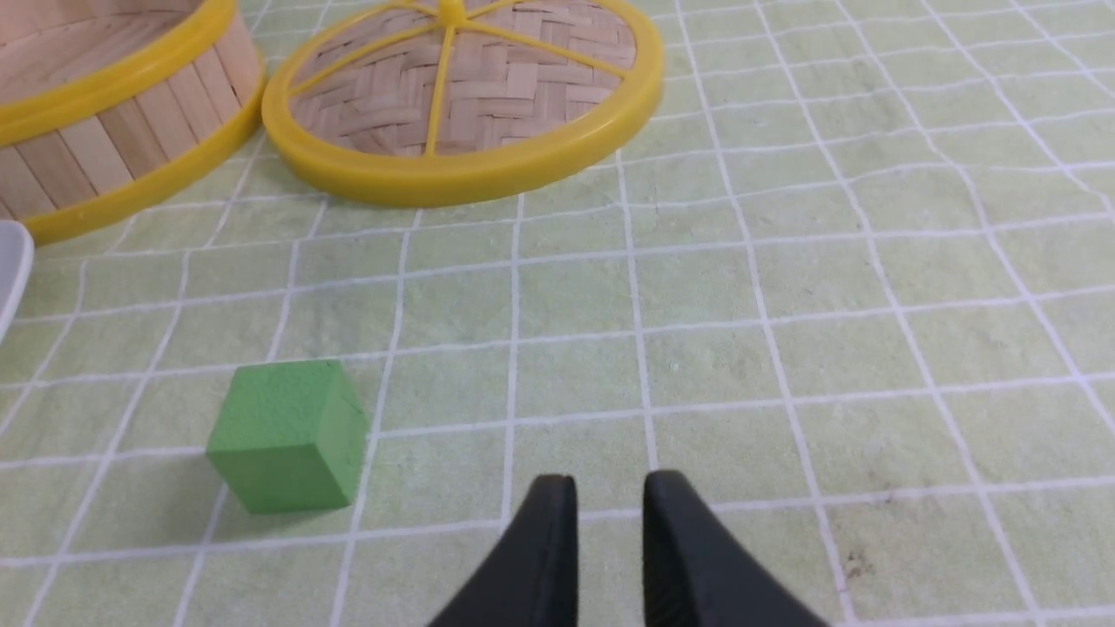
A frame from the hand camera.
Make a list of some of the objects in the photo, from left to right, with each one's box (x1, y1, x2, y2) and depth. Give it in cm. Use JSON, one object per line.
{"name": "white plate", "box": [0, 220, 34, 340], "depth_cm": 33.5}
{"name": "yellow woven basket", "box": [0, 0, 265, 246], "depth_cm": 36.7}
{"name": "green block", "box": [206, 361, 368, 514], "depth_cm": 23.7}
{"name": "yellow woven basket lid", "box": [264, 0, 662, 206], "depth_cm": 39.3}

